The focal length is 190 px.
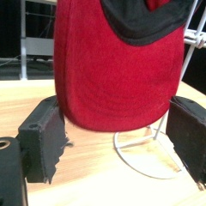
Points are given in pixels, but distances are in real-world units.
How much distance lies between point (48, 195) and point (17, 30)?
76.31 inches

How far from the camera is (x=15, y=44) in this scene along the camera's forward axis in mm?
1868

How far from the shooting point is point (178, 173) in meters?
0.31

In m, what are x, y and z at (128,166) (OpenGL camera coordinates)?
(0.040, -0.102, -0.298)

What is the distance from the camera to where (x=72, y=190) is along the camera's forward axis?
0.799 feet

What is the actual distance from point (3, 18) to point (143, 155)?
191.7 cm

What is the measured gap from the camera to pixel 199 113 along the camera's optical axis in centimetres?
8.3

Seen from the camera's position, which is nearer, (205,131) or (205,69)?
(205,131)

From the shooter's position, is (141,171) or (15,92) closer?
(141,171)

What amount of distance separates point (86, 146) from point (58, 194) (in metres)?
0.10

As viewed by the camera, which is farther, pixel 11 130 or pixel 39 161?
pixel 11 130

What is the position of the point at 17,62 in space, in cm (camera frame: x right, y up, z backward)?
(-90.3, 43.1, -194.6)

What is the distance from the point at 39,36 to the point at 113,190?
1.77m

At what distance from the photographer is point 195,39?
0.21m

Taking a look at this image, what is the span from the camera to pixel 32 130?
2.73 inches

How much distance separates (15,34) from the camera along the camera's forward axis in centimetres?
181.6

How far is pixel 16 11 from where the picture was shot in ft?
5.63
